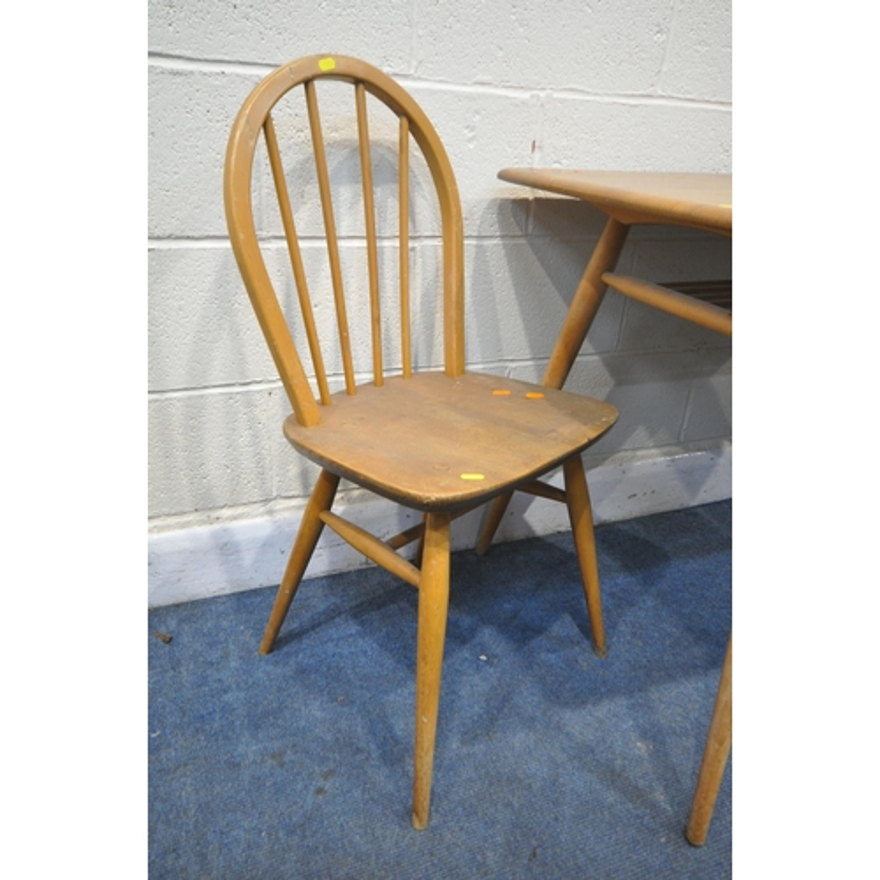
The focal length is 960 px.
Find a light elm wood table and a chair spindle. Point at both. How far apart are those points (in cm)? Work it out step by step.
Light elm wood table: pixel (676, 300), depth: about 118.2 cm
Chair spindle: pixel (330, 231), depth: about 119.4 cm
Gap in the image plane: about 43.7 cm
Depth gap = 119.4 - 118.2 = 1.2 cm
Straight-line distance = sqrt(gap in the image plane^2 + depth gap^2) = sqrt(43.7^2 + 1.2^2) = 43.7 cm
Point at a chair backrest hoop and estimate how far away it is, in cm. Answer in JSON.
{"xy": [249, 231], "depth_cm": 107.1}
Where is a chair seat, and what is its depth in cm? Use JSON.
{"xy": [449, 437], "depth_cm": 110.7}
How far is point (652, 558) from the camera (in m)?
1.59
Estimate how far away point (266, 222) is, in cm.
126.8
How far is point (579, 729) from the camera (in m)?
1.21
